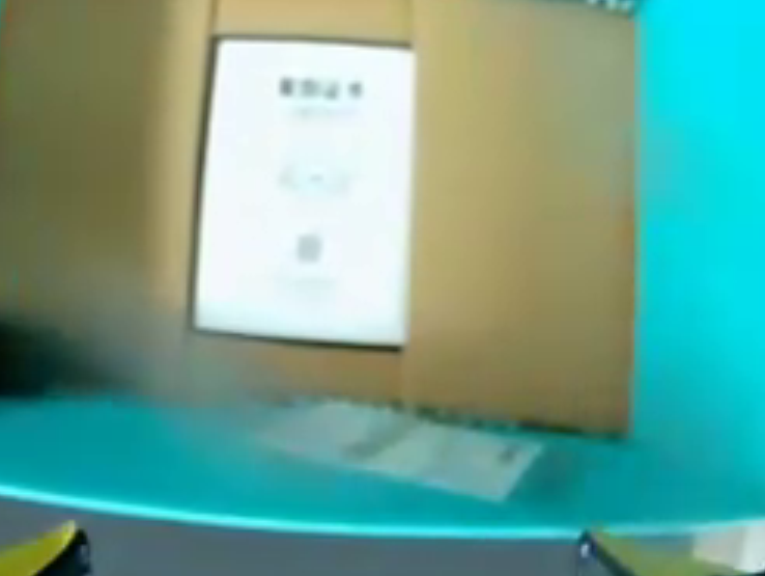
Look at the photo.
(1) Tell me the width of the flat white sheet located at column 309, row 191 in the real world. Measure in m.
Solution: Close to 0.11 meters.
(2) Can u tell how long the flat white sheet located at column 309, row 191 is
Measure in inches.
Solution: About 6 inches, I think.
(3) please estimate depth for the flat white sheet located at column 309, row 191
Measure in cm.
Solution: Around 34 centimeters.
